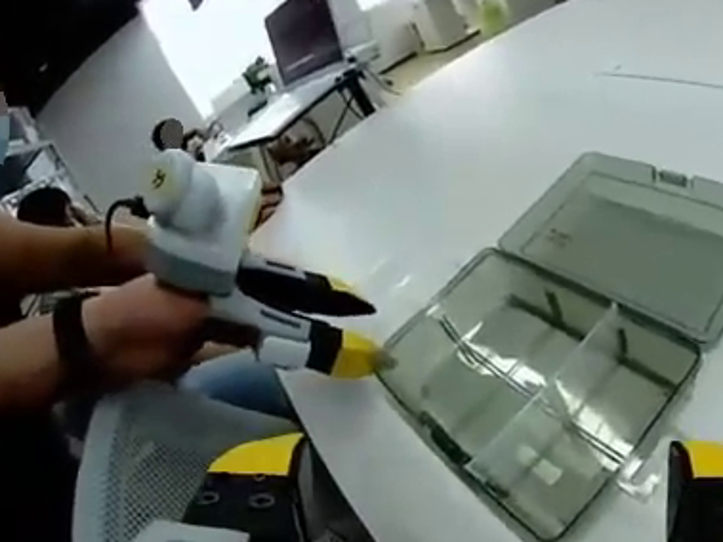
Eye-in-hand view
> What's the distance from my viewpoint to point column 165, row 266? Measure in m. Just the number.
0.221
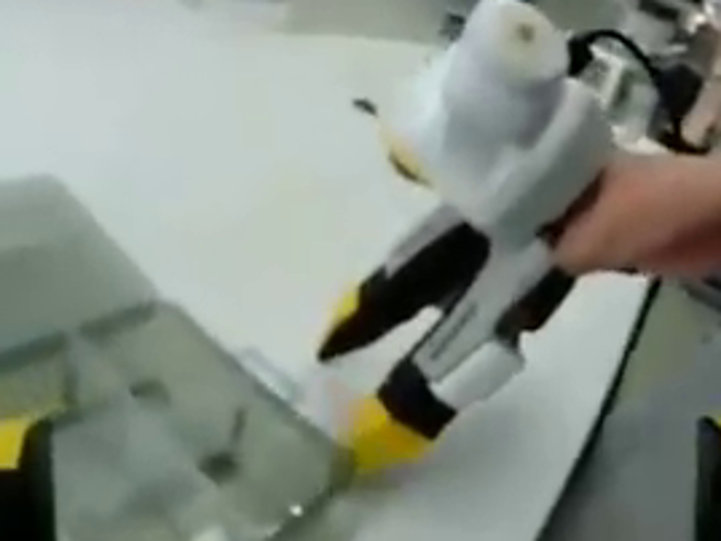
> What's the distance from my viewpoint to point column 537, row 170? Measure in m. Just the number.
0.189
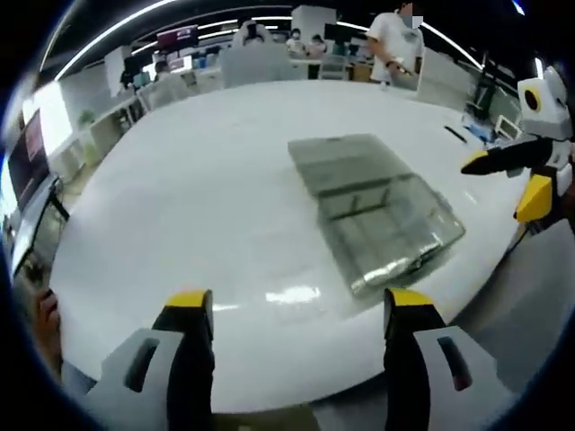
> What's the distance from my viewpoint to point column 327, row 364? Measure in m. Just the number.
0.127
